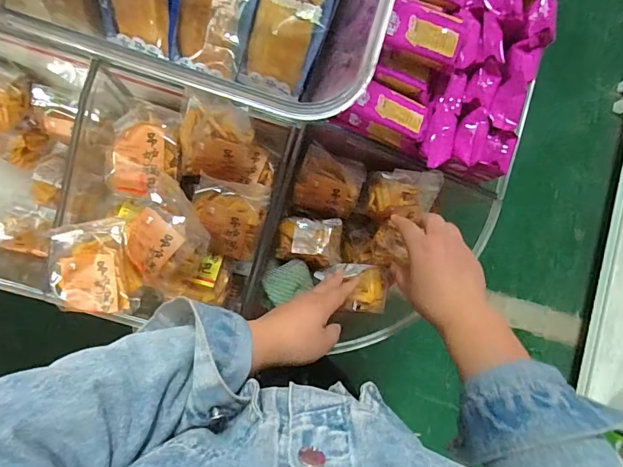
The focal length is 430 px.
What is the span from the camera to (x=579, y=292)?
150.9 centimetres

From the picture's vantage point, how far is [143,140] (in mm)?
499

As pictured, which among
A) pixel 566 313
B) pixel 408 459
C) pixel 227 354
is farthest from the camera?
pixel 566 313

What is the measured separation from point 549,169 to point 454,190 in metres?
1.17

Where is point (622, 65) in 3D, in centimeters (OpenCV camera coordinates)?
(107.9, -58.4, 151.5)

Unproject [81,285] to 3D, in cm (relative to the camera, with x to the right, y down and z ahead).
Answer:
(-25.9, 5.9, 48.6)

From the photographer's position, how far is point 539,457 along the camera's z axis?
0.33 m

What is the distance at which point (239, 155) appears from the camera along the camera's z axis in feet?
1.56

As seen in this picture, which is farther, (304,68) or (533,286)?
(533,286)

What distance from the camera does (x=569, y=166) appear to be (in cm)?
153.6

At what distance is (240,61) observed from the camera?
1.567 feet

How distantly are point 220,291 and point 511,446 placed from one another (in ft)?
1.20

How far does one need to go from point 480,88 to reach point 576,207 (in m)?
1.21

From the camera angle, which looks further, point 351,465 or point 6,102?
point 6,102

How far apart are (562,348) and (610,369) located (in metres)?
0.15

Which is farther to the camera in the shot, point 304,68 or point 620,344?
point 620,344

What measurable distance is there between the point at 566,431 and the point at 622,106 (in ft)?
5.16

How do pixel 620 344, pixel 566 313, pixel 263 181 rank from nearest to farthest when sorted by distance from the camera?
pixel 263 181 < pixel 620 344 < pixel 566 313

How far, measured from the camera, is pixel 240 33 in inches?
18.05

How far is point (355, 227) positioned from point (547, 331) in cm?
112.3

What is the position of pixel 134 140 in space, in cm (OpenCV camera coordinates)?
(-20.2, -10.7, 49.6)

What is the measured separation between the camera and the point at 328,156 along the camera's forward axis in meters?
0.57

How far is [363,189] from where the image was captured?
587 millimetres
